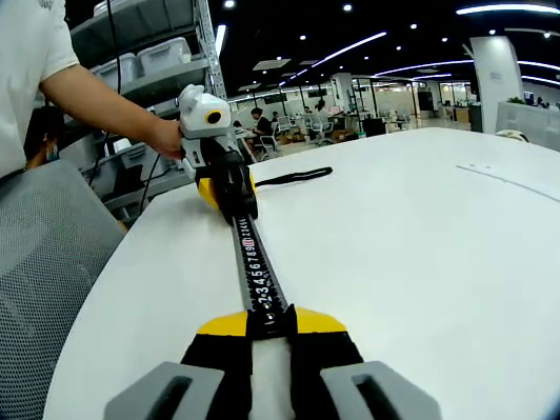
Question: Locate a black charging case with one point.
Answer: I can't spot any black charging case.

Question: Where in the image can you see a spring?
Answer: I can't spot any spring.

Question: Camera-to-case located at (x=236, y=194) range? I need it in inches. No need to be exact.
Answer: Approx. 11 inches.

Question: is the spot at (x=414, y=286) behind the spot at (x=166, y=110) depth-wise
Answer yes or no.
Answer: No.

